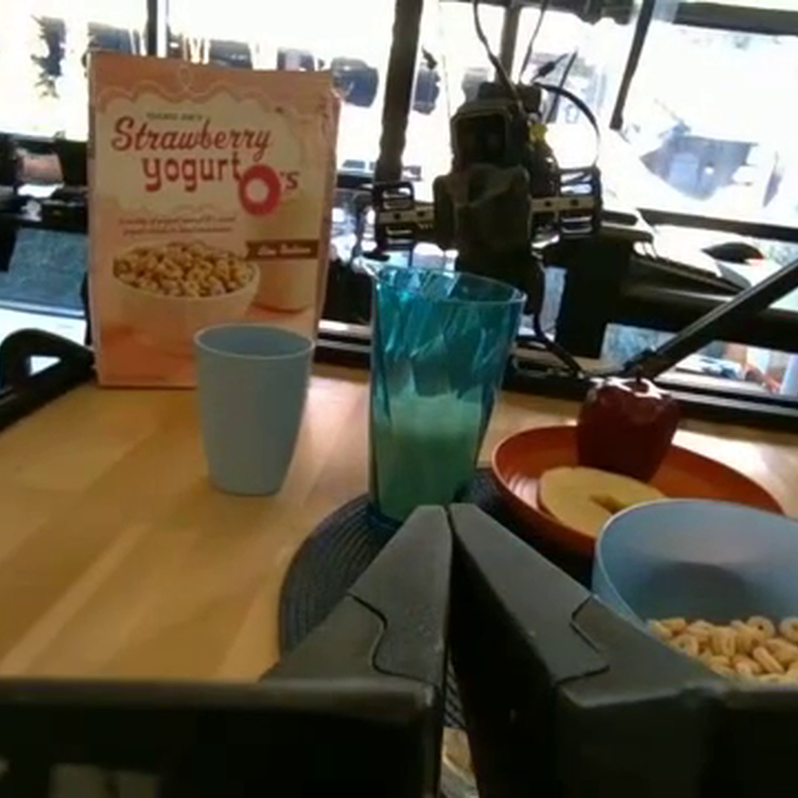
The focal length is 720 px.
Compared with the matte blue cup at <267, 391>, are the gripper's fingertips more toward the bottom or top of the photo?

bottom

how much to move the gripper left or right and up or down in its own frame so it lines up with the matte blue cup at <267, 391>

left 3.2 inches, down 3.7 inches

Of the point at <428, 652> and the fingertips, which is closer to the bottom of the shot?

the point at <428, 652>

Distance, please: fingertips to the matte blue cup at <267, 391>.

14.3 inches

